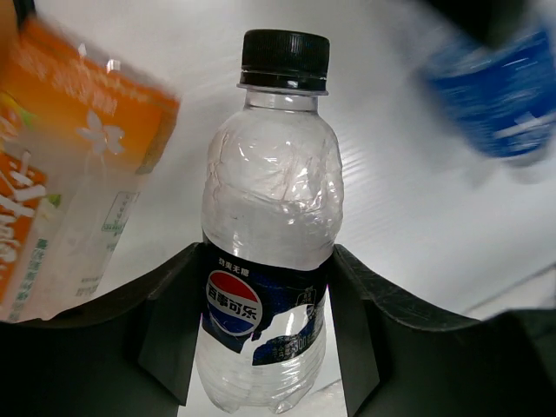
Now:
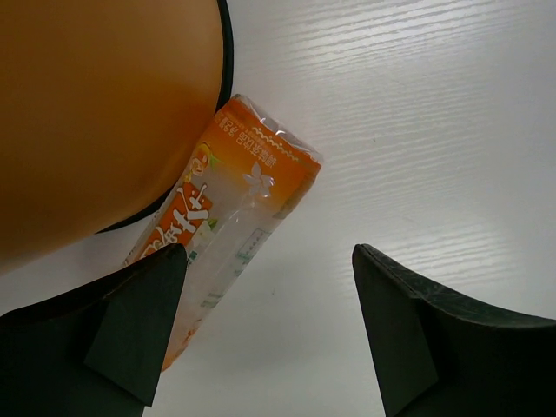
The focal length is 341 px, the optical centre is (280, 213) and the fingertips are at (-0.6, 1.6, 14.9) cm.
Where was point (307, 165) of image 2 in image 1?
[160, 104]
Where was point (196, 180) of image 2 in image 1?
[11, 147]
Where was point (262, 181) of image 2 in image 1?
[107, 133]
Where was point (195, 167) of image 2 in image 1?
[3, 129]
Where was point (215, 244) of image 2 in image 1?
[69, 224]
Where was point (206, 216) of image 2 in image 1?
[43, 193]
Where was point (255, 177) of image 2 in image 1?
[96, 130]
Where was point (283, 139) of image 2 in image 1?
[120, 72]
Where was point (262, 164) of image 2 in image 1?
[100, 112]
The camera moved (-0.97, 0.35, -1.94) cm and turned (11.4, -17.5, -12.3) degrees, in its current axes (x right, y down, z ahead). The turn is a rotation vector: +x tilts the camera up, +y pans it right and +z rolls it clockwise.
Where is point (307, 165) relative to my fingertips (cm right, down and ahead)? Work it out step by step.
Match in image 1: (160, 104)
Lens distortion: small
Corrected for the turn = (160, 104) rotated by (-11.4, 17.5, 12.3) degrees = (287, 168)
Disparity in x = 287 - 307 = -20 px
Pixels from centre = 287 - 280 = 7 px
Depth = (focal length * move right - pixels from centre * move ahead) / disparity = (341 * (-0.97) - 7 * (-1.94)) / (-20) = (-330.77 - (-13.58)) / (-20) = -317.19 / (-20) = 15.9 cm
Right of the camera = (x - centre x) * depth / focal length = (307 - 280) * 15.9 / 341 = 1.3 cm
Down from the camera = (y - centre y) * depth / focal length = (165 - 213) * 15.9 / 341 = -2.2 cm
From the fingertips = (right, down, depth) - fingertips = (1.3, -2.2, 15.9) - (-0.6, 1.6, 14.9) = (1.9, -3.8, 1.0) cm
Between the fingers? no
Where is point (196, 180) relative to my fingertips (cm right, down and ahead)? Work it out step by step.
Match in image 1: (11, 147)
Lens distortion: small
Corrected for the turn = (11, 147) rotated by (-11.4, 17.5, 12.3) degrees = (164, 185)
Disparity in x = 164 - 196 = -32 px
Pixels from centre = 164 - 280 = -116 px
Depth = (focal length * move right - pixels from centre * move ahead) / disparity = (341 * (-0.97) - (-116) * (-1.94)) / (-32) = (-330.77 - 225.04) / (-32) = -555.81 / (-32) = 17.4 cm
Right of the camera = (x - centre x) * depth / focal length = (196 - 280) * 17.4 / 341 = -4.3 cm
Down from the camera = (y - centre y) * depth / focal length = (180 - 213) * 17.4 / 341 = -1.7 cm
From the fingertips = (right, down, depth) - fingertips = (-4.3, -1.7, 17.4) - (-0.6, 1.6, 14.9) = (-3.7, -3.3, 2.5) cm
Between the fingers? no
